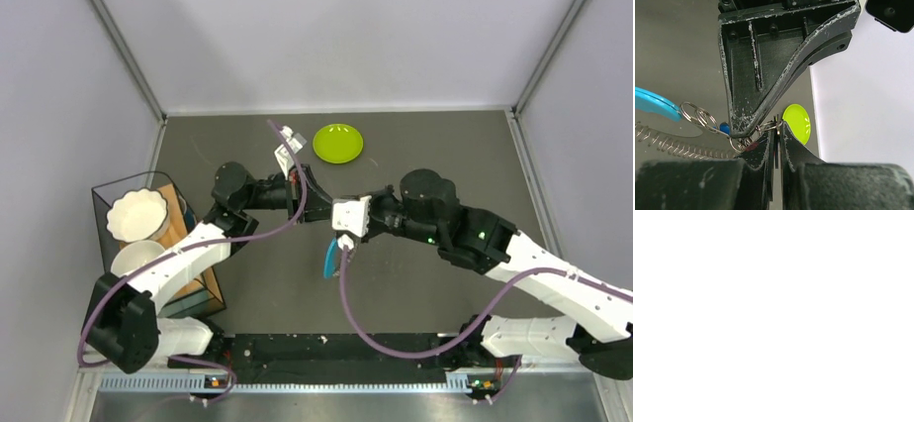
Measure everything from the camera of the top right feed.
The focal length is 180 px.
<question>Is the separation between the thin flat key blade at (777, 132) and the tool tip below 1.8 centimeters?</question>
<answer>No</answer>
